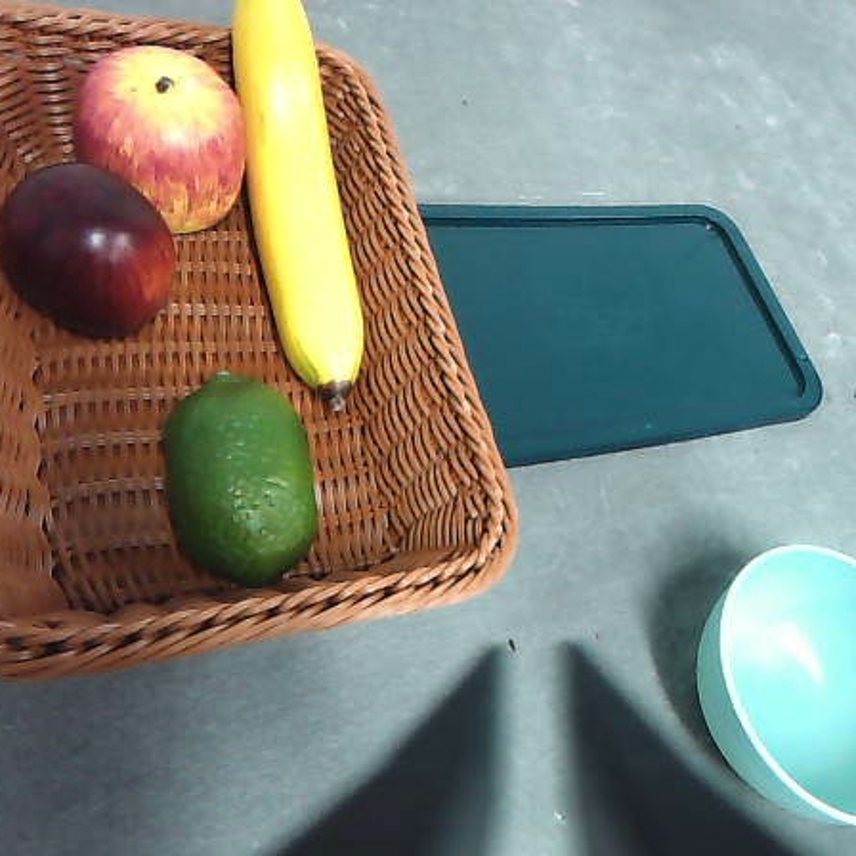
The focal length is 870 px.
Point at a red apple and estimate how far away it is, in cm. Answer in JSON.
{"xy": [163, 109], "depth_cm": 35.1}
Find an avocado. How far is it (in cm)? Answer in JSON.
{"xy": [243, 478], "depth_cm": 30.9}
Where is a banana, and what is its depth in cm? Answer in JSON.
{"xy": [297, 190], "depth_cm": 38.6}
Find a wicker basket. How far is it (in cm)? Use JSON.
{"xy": [465, 478], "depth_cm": 35.0}
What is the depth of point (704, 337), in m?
0.523
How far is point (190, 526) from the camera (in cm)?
31.5
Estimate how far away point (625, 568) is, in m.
0.423
